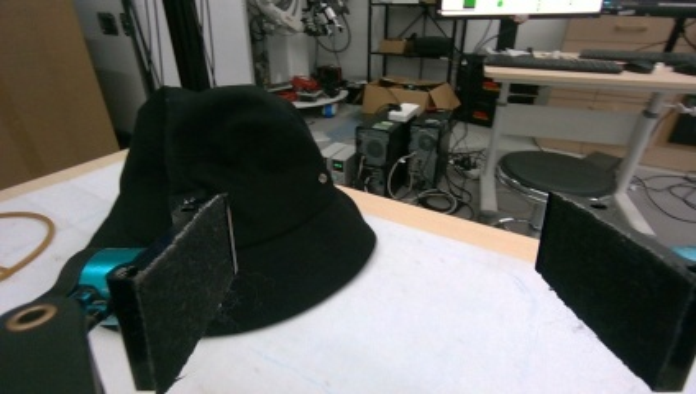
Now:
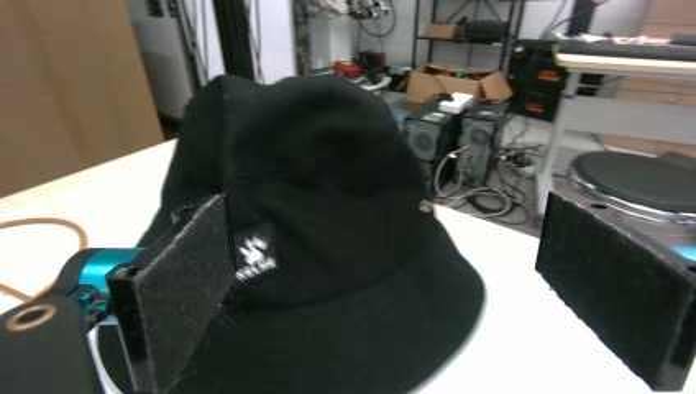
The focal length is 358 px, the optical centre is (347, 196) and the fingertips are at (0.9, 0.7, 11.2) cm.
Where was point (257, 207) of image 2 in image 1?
[193, 178]
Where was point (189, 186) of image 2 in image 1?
[140, 170]
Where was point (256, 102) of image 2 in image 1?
[190, 104]
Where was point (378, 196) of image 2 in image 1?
[286, 171]
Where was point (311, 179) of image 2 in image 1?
[234, 160]
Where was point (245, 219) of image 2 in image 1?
[183, 187]
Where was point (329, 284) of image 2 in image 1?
[249, 236]
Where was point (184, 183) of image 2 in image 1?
[137, 167]
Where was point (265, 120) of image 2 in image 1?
[196, 117]
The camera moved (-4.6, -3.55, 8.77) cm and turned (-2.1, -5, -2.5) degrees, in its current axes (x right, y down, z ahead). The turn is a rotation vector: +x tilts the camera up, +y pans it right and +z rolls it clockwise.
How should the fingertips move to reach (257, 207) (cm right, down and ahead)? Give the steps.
Match in image 1: (193, 178)
Lens distortion: small
Without the rotation = (193, 178) rotated by (2.1, 5, 2.5) degrees = (230, 160)
Disparity in y = 160 - 207 = -47 px
Pixels from centre = 160 - 196 = -36 px
Depth = (focal length * move down - pixels from centre * move ahead) / disparity = (358 * (-3.55) - (-36) * 8.77) / (-47) = (-1270.9 - (-315.72)) / (-47) = -955.18 / (-47) = 20.3 cm
Right of the camera = (x - centre x) * depth / focal length = (257 - 347) * 20.3 / 358 = -5.1 cm
Down from the camera = (y - centre y) * depth / focal length = (207 - 196) * 20.3 / 358 = 0.6 cm
From the fingertips = (right, down, depth) - fingertips = (-5.1, 0.6, 20.3) - (0.9, 0.7, 11.2) = (-6.0, -0.1, 9.1) cm
If I closed now, would that point be between the fingertips? no
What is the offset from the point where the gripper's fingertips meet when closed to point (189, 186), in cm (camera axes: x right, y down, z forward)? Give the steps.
Match in image 1: (140, 170)
Lens distortion: small
Without the rotation = (140, 170) rotated by (2.1, 5, 2.5) degrees = (181, 150)
Disparity in y = 150 - 186 = -36 px
Pixels from centre = 150 - 196 = -46 px
Depth = (focal length * move down - pixels from centre * move ahead) / disparity = (358 * (-3.55) - (-46) * 8.77) / (-36) = (-1270.9 - (-403.42)) / (-36) = -867.48 / (-36) = 24.1 cm
Right of the camera = (x - centre x) * depth / focal length = (189 - 347) * 24.1 / 358 = -10.6 cm
Down from the camera = (y - centre y) * depth / focal length = (186 - 196) * 24.1 / 358 = -0.7 cm
From the fingertips = (right, down, depth) - fingertips = (-10.6, -0.7, 24.1) - (0.9, 0.7, 11.2) = (-11.5, -1.4, 12.9) cm
If I closed now, would that point be between the fingertips? no
